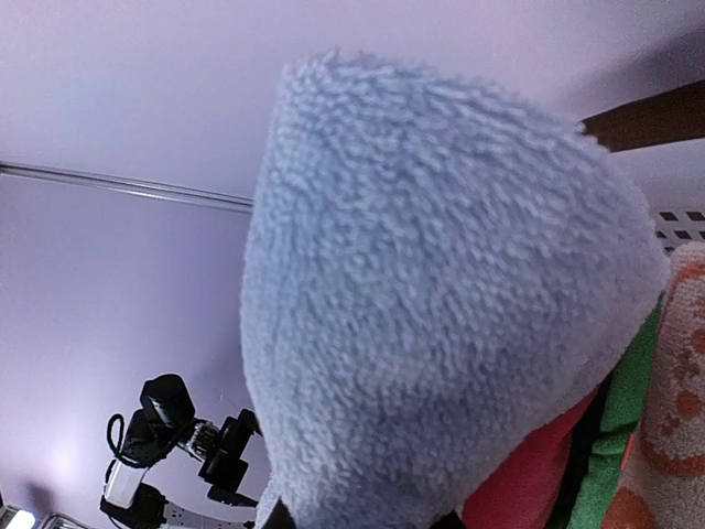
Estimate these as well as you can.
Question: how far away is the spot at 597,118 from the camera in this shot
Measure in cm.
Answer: 21.3 centimetres

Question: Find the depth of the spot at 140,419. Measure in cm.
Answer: 46.6 centimetres

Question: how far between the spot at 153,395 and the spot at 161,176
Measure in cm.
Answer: 48.7 centimetres

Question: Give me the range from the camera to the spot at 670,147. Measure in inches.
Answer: 6.3 inches

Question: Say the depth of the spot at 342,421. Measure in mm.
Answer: 60 millimetres

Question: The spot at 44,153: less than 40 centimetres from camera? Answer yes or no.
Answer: no

